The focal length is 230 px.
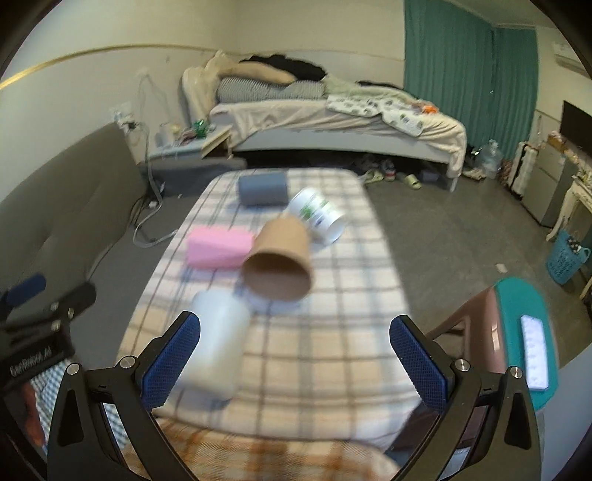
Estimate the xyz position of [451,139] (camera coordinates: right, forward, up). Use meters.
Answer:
(1.163, 1.274, 0.813)

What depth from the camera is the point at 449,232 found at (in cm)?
117.9

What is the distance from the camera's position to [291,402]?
195 mm

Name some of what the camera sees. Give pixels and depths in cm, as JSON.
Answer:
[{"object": "white printed cup", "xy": [318, 214], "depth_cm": 35.1}, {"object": "grey cup", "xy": [262, 188], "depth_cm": 42.8}, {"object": "pink faceted cup", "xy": [218, 248], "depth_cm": 30.4}, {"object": "brown paper cup", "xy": [278, 259], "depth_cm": 34.5}, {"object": "plain white plastic cup", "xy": [218, 340], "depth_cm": 19.1}]

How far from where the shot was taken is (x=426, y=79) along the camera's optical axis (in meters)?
2.044

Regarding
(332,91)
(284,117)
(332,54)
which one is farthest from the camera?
(332,54)

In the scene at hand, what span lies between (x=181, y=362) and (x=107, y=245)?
0.906m

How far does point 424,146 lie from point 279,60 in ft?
4.269

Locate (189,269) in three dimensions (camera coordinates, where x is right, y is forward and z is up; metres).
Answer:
(-0.172, 0.340, -0.034)

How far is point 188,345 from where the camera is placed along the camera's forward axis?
0.093m

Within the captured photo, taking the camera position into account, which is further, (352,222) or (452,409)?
(352,222)

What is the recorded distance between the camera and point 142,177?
861 millimetres

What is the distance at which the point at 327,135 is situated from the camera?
4.652 ft

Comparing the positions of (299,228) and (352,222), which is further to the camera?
(352,222)

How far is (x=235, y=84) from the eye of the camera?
141.2 cm

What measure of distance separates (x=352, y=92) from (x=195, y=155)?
146.8 cm

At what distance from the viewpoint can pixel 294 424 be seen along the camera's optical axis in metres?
0.176

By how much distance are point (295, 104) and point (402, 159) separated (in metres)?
1.033
